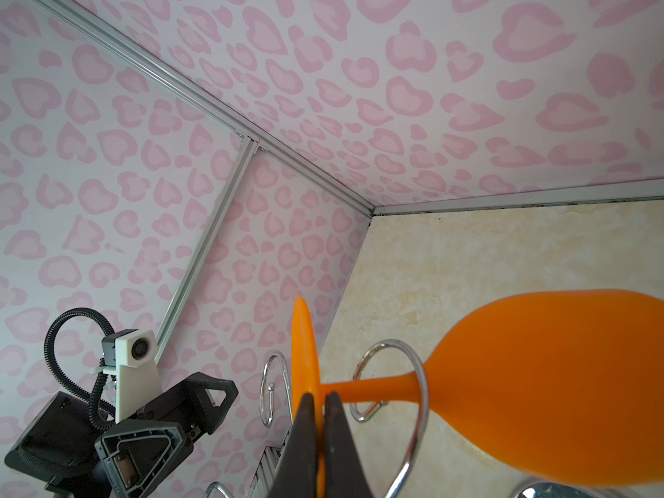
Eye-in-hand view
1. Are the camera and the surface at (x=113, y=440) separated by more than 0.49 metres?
no
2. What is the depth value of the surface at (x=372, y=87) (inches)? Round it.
17
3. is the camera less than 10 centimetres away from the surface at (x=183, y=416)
no
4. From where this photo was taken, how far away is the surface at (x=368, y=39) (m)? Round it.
0.36
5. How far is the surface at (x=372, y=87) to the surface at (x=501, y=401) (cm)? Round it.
43
